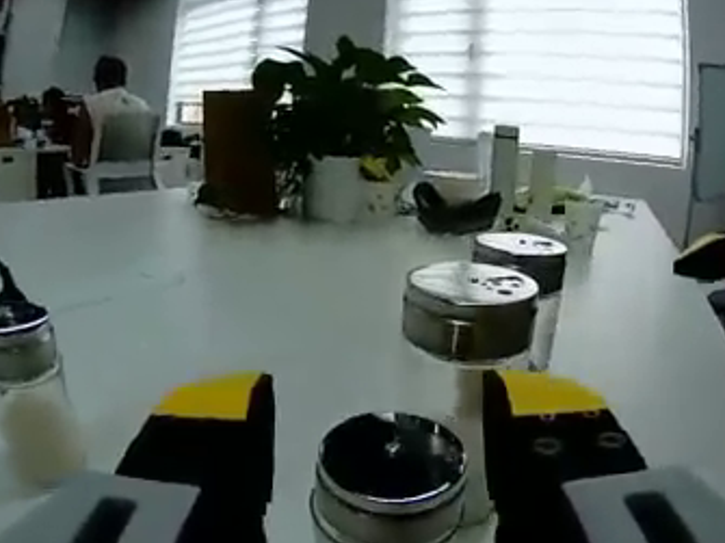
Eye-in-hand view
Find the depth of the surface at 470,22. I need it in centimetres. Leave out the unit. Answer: 217
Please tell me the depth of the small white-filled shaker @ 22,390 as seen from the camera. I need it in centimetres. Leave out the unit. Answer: 15
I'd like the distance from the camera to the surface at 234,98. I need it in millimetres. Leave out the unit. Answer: 843
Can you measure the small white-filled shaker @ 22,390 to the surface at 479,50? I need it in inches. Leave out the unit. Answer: 99
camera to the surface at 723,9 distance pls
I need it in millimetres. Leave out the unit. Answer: 1370
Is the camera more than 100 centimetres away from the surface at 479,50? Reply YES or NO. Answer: YES.
